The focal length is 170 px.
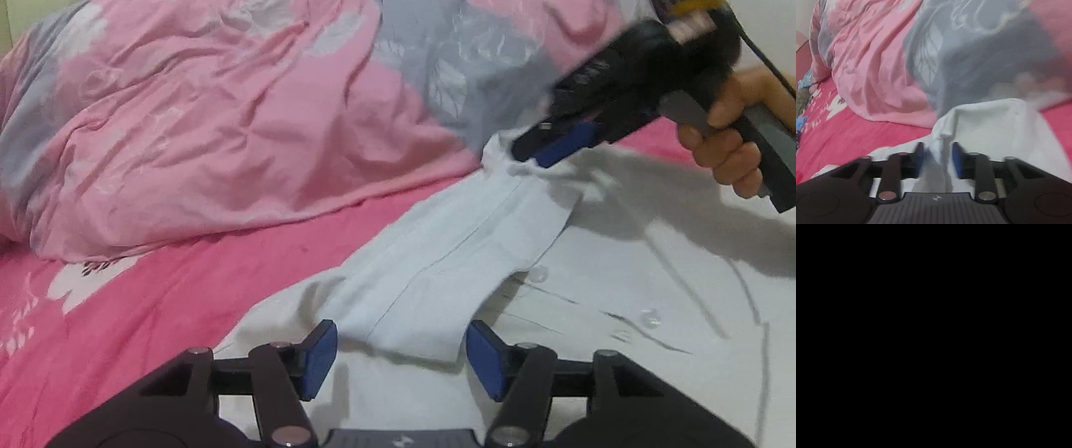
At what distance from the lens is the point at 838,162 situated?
0.893 feet

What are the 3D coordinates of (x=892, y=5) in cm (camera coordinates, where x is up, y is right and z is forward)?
(24.2, -9.5, 32.4)

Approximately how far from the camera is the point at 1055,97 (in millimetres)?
140

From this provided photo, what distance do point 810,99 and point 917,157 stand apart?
1.029 meters

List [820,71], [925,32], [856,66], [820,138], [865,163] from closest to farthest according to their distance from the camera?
1. [865,163]
2. [925,32]
3. [856,66]
4. [820,138]
5. [820,71]

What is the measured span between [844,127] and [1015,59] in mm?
349

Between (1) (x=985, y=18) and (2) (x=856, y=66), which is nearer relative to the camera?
(1) (x=985, y=18)

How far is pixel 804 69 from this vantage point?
3.345ft

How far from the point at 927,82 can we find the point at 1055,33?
14.1 cm

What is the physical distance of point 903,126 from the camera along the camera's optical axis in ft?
0.809

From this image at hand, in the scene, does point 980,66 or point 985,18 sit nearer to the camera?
point 985,18

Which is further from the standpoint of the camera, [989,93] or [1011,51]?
[989,93]

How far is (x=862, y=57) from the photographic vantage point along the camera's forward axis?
30.8 centimetres

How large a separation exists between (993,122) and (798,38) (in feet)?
5.695

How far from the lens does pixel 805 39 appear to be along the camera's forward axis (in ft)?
3.718

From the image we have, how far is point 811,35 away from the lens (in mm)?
612

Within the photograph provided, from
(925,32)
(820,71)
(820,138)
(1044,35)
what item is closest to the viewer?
(1044,35)

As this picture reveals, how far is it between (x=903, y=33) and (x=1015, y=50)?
0.531ft

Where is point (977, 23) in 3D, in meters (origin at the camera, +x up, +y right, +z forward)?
(0.075, 0.036, 0.127)

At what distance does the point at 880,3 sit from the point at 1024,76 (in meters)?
0.433

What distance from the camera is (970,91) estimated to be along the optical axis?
167 millimetres

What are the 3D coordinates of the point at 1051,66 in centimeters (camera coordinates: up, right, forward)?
(3.9, 10.2, 11.9)

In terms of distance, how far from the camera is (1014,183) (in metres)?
0.063
